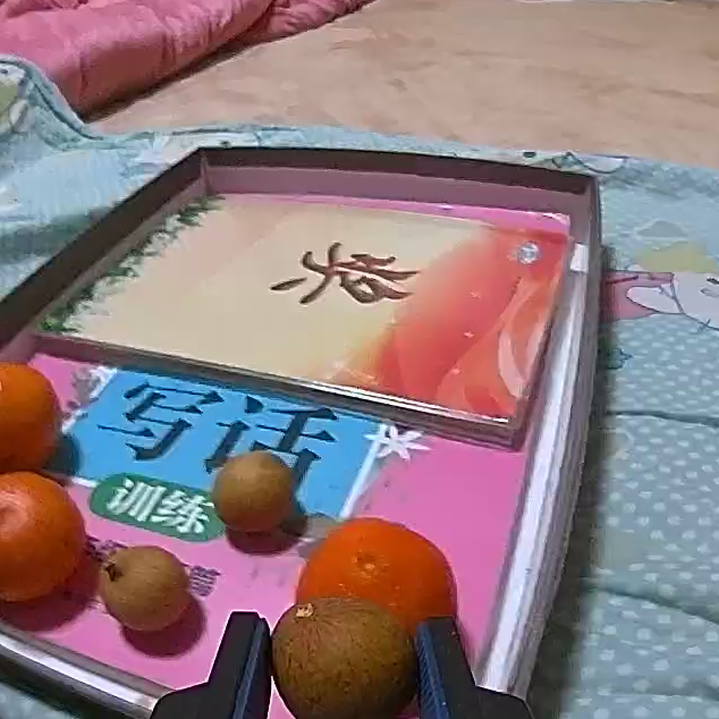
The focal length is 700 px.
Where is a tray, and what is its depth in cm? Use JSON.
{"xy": [150, 417], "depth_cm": 24.3}
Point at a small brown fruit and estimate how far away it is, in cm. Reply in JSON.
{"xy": [346, 668], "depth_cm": 10.7}
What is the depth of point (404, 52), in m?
0.686
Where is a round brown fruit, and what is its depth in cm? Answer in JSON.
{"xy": [251, 493], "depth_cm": 19.2}
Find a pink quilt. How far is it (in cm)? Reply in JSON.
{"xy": [125, 18], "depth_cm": 61.2}
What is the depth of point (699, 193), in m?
0.358
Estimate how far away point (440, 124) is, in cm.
48.0
